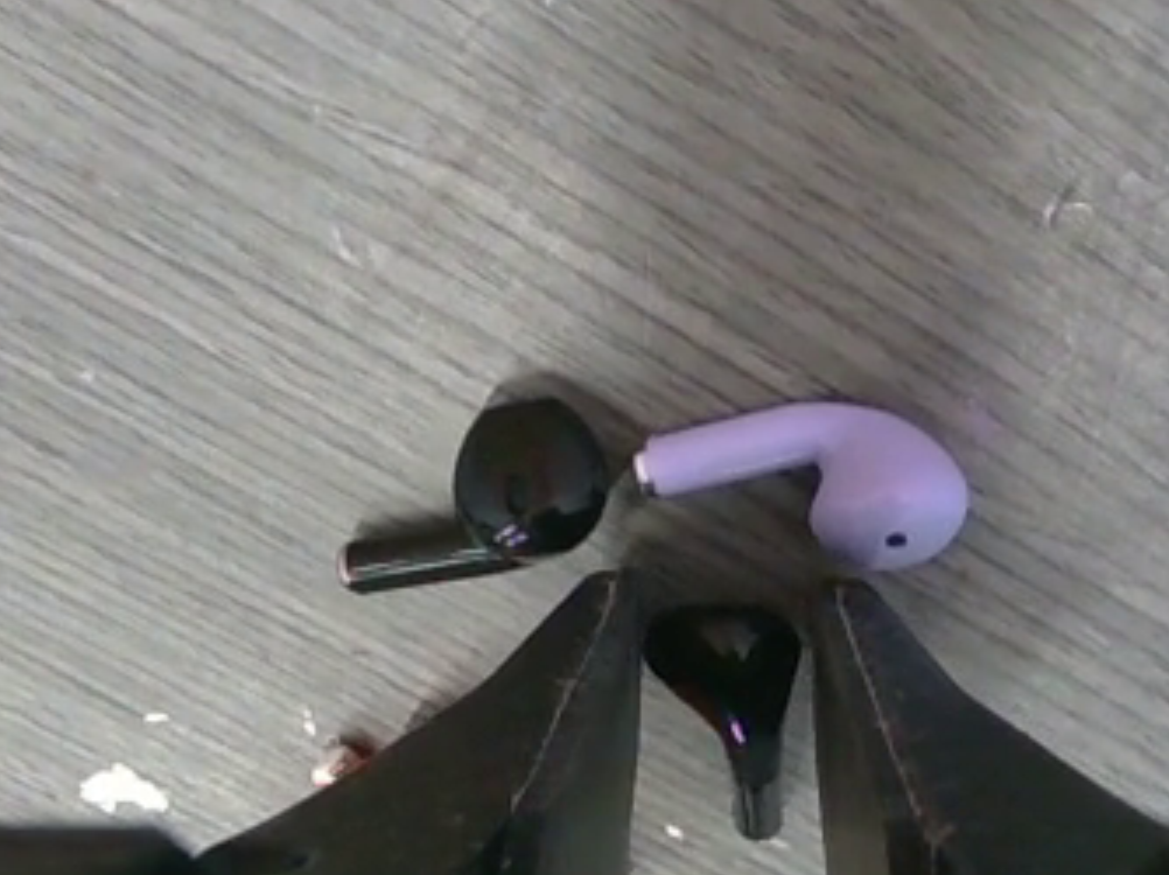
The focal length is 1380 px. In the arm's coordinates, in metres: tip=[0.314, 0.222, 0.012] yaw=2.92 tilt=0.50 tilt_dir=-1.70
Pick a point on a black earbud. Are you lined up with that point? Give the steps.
Black earbud: at (715, 656)
Going straight down, the gripper lands at: (724, 603)
Offset right in the picture ≈ -0.001 m
Offset up in the picture ≈ -0.003 m
Picture right, in the arm's axes = (cos(yaw), sin(yaw)) = (cos(2.92), sin(2.92)) = (-0.976, 0.220)
Picture up, in the arm's axes = (-sin(yaw), cos(yaw)) = (-0.220, -0.976)
Move = offset right × picture right + offset up × picture up = -0.001 × (-0.976, 0.220) + (-0.003) × (-0.220, -0.976) = (0.002, 0.003) m
Goal = tip + move = (0.314, 0.222) + (0.002, 0.003) = (0.316, 0.225) m
Length of the move = √(0.002² + 0.003²) = 0.004 m
Lined up (within 0.02 m)? 0.004 < 0.02, so yes
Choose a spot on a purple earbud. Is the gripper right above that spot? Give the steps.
Purple earbud: at (834, 481)
Going straight down, the gripper lands at: (724, 603)
Offset right in the picture ≈ 0.011 m
Offset up in the picture ≈ 0.017 m
Picture right, in the arm's axes = (cos(yaw), sin(yaw)) = (cos(2.92), sin(2.92)) = (-0.976, 0.220)
Picture up, in the arm's axes = (-sin(yaw), cos(yaw)) = (-0.220, -0.976)
Move = offset right × picture right + offset up × picture up = 0.011 × (-0.976, 0.220) + 0.017 × (-0.220, -0.976) = (-0.014, -0.014) m
Goal = tip + move = (0.314, 0.222) + (-0.014, -0.014) = (0.300, 0.208) m
Length of the move = √((-0.014)² + (-0.014)²) = 0.01980 m
Lined up (within 0.02 m)? 0.01980 < 0.02, so yes
